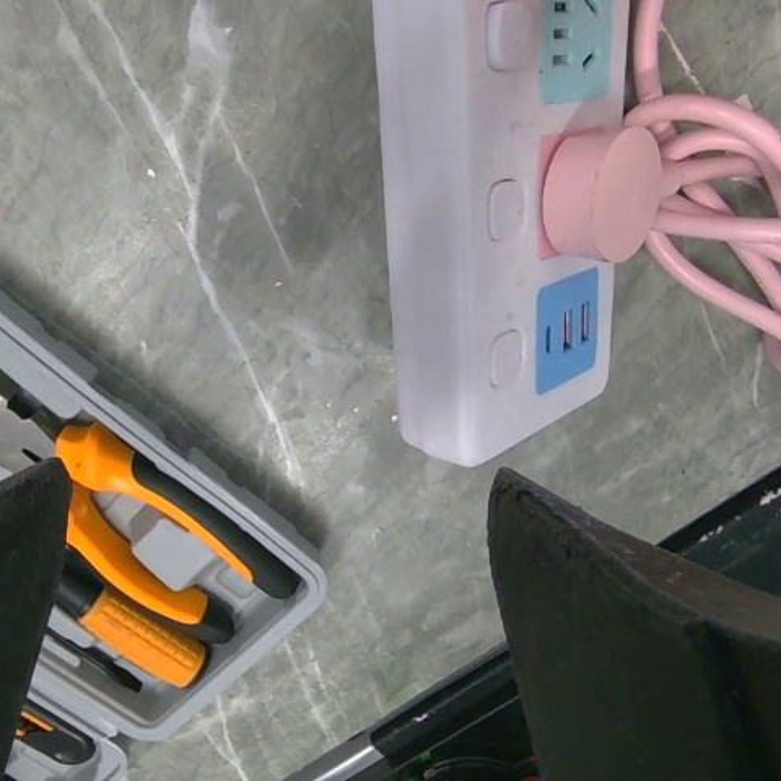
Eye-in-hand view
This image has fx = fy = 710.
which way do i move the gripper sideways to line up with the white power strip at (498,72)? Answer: right
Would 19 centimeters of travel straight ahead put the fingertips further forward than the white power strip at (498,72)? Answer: yes
